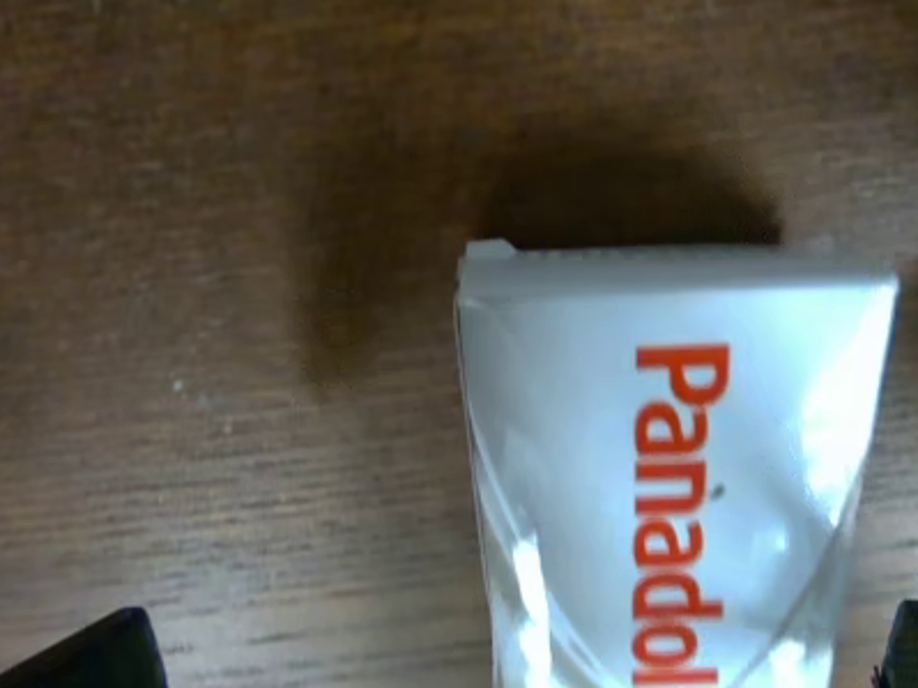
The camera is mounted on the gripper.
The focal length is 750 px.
1. Aligning with the white cardboard Panadol box near (x=672, y=367). Lateral correction? Vertical correction? (in centimetres) Digits only. Count right and down as positive.
1.8, -3.5
2. How far must the end effector move forward until its tips are level with the white cardboard Panadol box near (x=672, y=367)? (in centimetres) Digits only.
0.8
